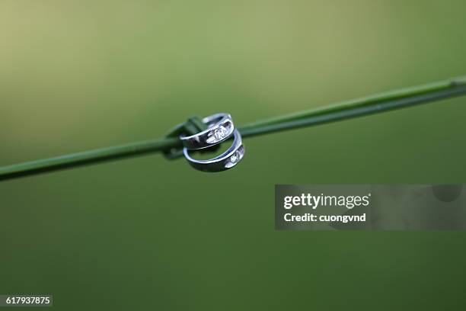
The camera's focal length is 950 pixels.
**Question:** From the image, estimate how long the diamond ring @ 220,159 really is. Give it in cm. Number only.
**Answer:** 1.8

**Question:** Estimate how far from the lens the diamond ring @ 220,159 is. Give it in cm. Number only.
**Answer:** 30.8

